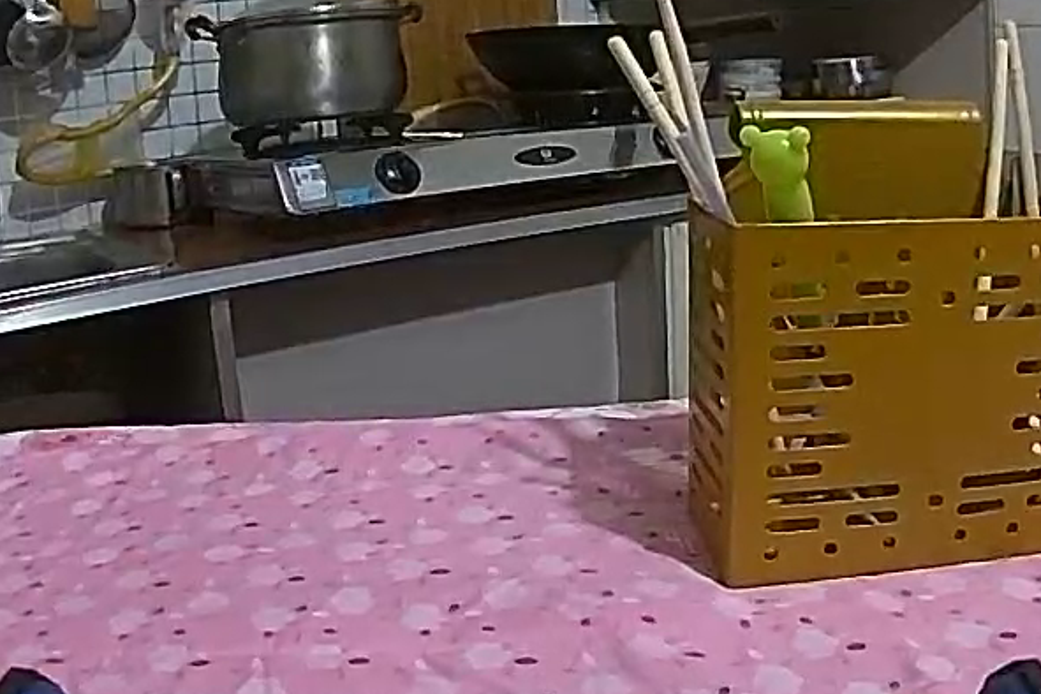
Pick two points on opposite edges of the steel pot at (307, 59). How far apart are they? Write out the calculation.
Real size: about 23.2 cm
Edges: (219, 70), (402, 46)
Size in the image = sqrt((402 - 219)^2 + (70 - 46)^2) = 185 px
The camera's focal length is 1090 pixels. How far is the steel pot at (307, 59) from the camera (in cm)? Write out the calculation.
Distance = focal length * real size / size in the image = 1090 * 23.2 / 185 = 136.7 cm
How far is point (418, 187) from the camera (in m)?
1.24
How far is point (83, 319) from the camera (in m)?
1.03
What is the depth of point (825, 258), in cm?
34.7
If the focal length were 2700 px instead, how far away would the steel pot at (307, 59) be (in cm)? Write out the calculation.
Distance = focal length * real size / size in the image = 2700 * 23.2 / 185 = 338.6 cm
